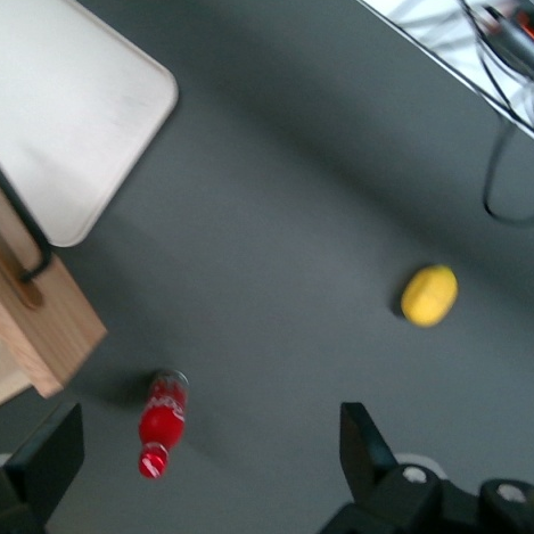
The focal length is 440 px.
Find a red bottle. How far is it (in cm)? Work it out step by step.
Pixel: (164, 415)
Endpoints: (142, 419), (183, 429)
Span in the image = sqrt((183 - 142)^2 + (429 - 419)^2) = 42 px
Actual span: about 4.9 cm
Distance from the camera = focal length * actual span / span in the image = 440 * 4.9 / 42 = 51.3 cm
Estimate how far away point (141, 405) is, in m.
0.624
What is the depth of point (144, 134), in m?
0.564
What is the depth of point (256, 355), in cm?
62.3
